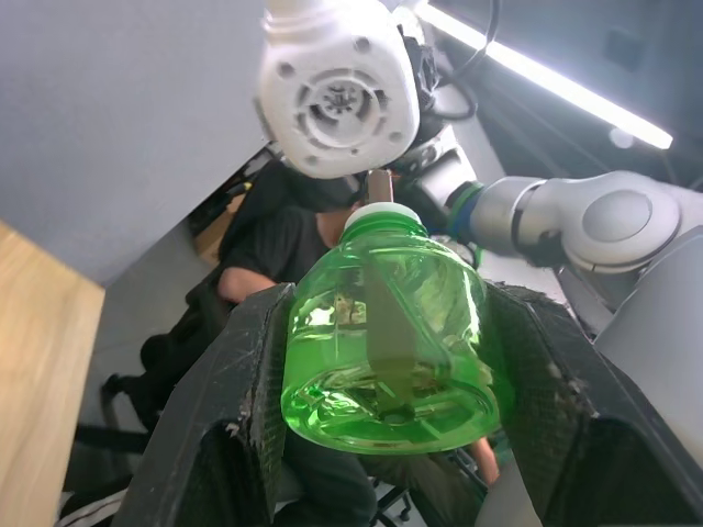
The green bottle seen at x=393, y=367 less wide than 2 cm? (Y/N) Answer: N
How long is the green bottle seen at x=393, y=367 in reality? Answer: 6.0 cm
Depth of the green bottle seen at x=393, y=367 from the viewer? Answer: 7.3 cm
